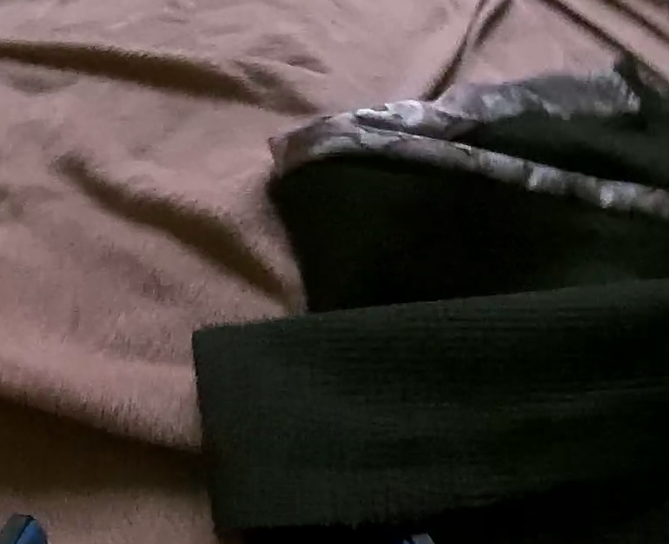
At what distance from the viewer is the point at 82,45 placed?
0.643 ft

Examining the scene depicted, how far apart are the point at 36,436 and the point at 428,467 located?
9.5 centimetres

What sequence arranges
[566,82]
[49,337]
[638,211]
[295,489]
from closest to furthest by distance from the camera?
[295,489] → [49,337] → [638,211] → [566,82]

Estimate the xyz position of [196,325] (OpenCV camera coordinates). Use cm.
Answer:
(-3.6, 1.4, 13.7)

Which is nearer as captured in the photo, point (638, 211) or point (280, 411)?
point (280, 411)

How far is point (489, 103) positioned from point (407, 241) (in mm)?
68

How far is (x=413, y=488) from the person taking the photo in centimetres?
10.1

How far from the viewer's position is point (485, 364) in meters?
0.110

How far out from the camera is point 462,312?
0.112m

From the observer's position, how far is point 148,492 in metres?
0.112

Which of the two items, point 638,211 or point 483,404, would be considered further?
point 638,211

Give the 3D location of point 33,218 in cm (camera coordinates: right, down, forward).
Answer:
(-9.5, -2.1, 15.3)

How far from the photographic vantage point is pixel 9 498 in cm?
10.5

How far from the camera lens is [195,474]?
0.381 ft

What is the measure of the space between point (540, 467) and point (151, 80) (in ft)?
0.599

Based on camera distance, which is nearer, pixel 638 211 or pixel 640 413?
pixel 640 413

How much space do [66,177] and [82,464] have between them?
0.324 feet

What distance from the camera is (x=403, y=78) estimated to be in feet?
0.670

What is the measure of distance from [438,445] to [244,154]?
0.111m

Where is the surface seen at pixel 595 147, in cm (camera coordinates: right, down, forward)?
(9.8, -4.9, 17.8)

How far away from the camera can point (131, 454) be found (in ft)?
0.380

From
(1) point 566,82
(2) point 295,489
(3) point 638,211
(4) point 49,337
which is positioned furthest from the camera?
(1) point 566,82

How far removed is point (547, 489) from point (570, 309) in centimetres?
4.0
